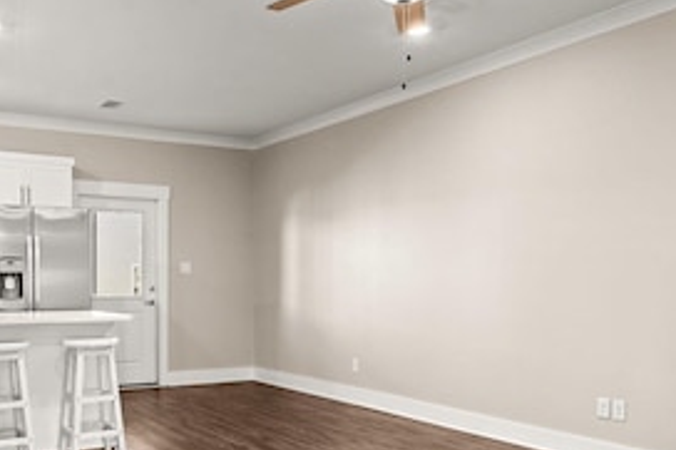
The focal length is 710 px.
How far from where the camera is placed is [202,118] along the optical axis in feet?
23.4

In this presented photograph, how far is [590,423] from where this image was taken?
472 centimetres

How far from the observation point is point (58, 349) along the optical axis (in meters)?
4.42

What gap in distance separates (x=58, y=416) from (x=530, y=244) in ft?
11.2

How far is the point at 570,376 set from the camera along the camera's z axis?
4.85 meters

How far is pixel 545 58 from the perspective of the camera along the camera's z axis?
5.20m

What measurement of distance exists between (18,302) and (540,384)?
158 inches

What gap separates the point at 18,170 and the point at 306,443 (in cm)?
371

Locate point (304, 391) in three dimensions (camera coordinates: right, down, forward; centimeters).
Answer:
(-37, 172, 720)

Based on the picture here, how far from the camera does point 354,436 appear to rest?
16.9 feet

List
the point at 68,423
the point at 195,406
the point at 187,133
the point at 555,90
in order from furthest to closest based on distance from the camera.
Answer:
the point at 187,133 → the point at 195,406 → the point at 555,90 → the point at 68,423

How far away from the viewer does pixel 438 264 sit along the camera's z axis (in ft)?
19.2

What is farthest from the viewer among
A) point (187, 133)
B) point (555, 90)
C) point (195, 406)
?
point (187, 133)

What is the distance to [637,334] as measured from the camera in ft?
14.9

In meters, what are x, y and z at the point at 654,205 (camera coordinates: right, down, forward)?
(1.82, -0.09, 4.53)

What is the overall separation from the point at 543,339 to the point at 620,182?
1133mm

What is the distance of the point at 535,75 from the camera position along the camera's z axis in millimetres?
5251

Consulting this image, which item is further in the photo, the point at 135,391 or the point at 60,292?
the point at 135,391

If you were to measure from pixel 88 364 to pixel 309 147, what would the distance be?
11.6 feet

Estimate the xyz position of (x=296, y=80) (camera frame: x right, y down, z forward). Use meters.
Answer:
(-0.38, -1.18, 6.01)

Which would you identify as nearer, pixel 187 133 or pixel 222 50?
pixel 222 50

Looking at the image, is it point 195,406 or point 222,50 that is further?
point 195,406

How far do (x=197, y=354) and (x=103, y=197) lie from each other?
6.55ft
